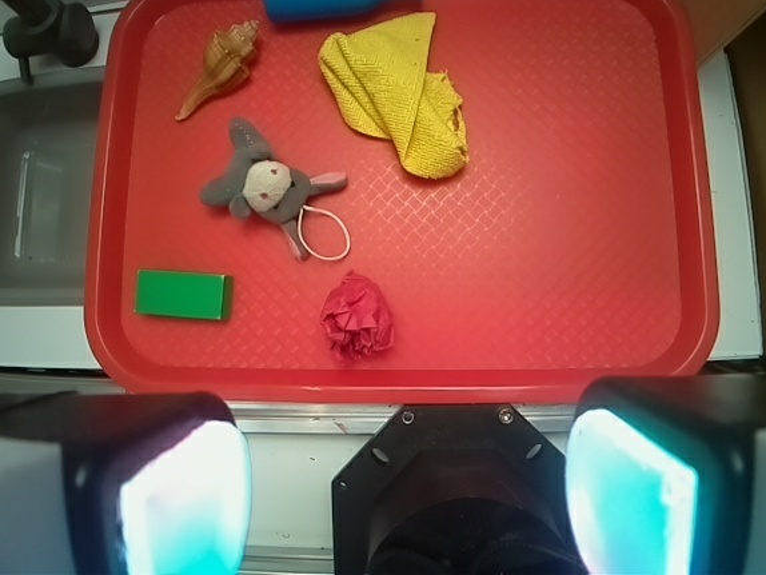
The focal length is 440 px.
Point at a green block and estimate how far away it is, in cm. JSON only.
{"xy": [183, 295], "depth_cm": 30.0}
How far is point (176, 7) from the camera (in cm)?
33.8
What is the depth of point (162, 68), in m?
0.33
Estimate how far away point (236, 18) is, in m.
0.34
